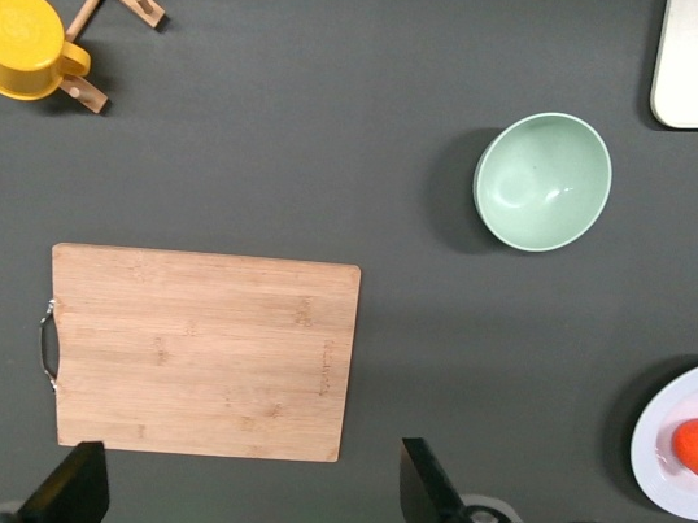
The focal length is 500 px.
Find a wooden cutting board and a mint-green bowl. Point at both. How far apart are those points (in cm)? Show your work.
Wooden cutting board: pixel (197, 353), depth ≈ 56.7 cm
Mint-green bowl: pixel (544, 175), depth ≈ 53.7 cm
Gap in the image plane ≈ 42.4 cm
Depth gap = 56.7 - 53.7 = 3.0 cm
Straight-line distance = √(gap in the image plane² + depth gap²) = √(42.4² + 3.0²) = 42.5 cm
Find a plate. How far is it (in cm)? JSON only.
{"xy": [667, 483], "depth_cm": 62.0}
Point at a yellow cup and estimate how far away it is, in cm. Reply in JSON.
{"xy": [21, 55], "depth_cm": 40.5}
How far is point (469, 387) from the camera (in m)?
0.60
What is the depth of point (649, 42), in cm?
51.8
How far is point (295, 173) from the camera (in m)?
0.54
